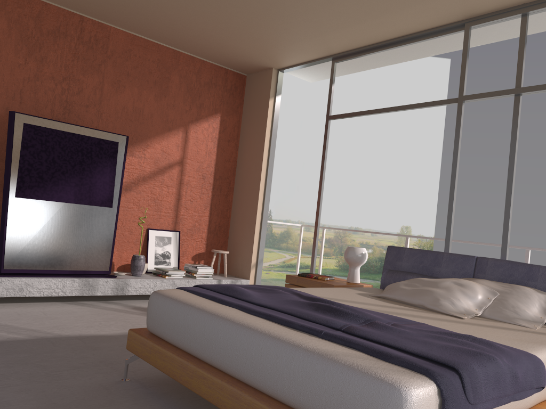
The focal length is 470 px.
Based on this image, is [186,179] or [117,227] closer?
[117,227]

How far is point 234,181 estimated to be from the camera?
267 inches

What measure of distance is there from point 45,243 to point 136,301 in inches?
48.2

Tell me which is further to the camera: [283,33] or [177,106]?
[177,106]

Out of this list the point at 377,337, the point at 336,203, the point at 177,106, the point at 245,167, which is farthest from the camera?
the point at 336,203

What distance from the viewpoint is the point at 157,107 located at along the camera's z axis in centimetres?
595

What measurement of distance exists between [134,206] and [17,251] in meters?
1.53

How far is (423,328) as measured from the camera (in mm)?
2359

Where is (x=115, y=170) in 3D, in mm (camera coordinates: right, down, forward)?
(-1728, -373, 5204)

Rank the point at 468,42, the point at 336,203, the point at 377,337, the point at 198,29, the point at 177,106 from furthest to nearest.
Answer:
1. the point at 336,203
2. the point at 177,106
3. the point at 198,29
4. the point at 468,42
5. the point at 377,337

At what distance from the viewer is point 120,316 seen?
179 inches

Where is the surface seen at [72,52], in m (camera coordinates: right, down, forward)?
(-2.23, -1.69, 5.25)

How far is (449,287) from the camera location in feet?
10.8

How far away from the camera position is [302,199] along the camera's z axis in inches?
920

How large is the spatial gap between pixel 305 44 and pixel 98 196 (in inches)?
114

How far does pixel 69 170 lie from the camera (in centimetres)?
488

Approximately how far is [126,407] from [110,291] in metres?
2.76

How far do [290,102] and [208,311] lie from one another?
863 inches

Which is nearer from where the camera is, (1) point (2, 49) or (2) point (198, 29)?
(1) point (2, 49)

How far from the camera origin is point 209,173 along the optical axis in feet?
21.3

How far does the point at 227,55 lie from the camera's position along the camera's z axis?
242 inches

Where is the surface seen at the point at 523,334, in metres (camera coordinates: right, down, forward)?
(1.41, 0.73, 2.65)

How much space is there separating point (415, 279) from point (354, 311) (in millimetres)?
1159
